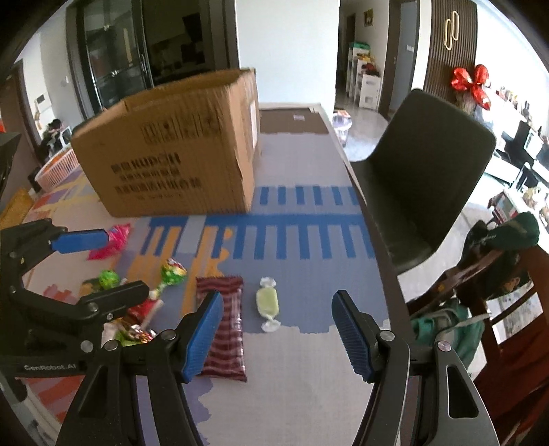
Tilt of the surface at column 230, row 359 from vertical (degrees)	82 deg
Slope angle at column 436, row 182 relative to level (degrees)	76 deg
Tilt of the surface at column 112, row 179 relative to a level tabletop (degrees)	88 deg
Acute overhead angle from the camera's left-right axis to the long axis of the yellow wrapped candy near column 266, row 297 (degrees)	84 deg
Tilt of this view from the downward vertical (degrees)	42 deg
